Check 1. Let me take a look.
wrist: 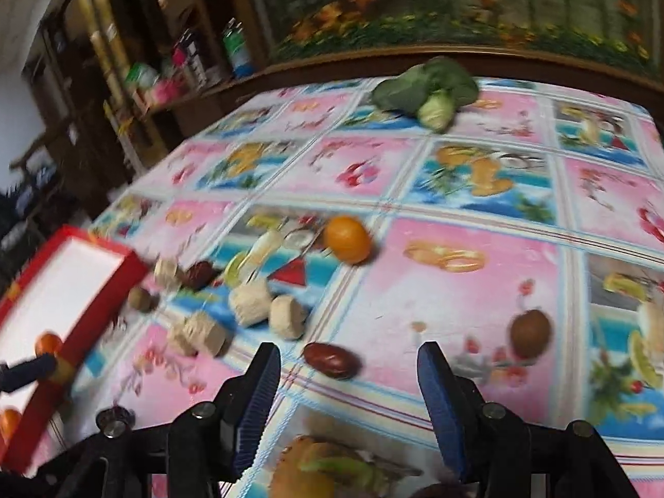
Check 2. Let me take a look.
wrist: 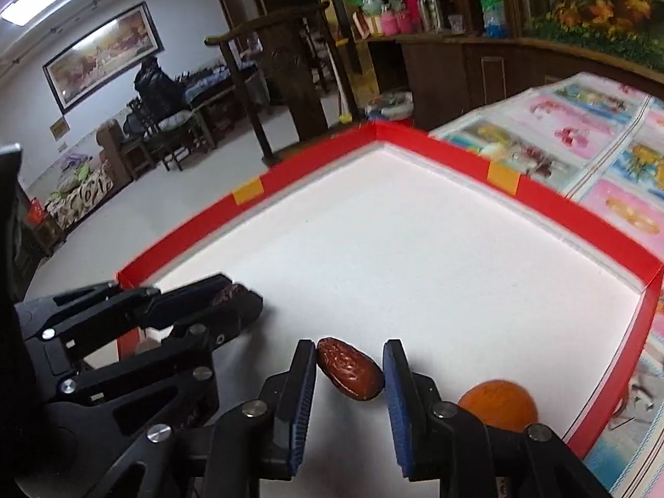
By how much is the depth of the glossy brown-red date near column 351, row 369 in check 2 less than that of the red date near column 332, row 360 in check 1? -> 0.036 m.
